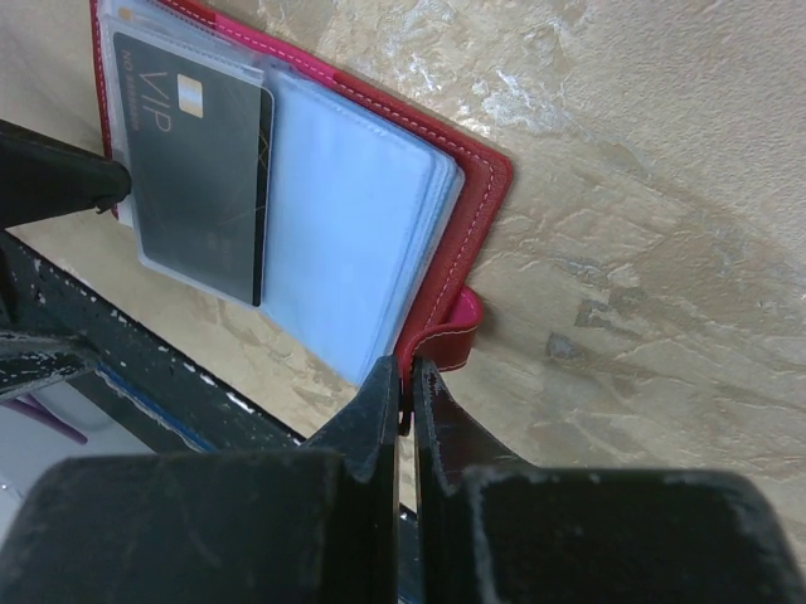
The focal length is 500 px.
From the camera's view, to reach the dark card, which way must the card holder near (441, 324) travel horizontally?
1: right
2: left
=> 2
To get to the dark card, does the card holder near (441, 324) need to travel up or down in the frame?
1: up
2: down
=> 1
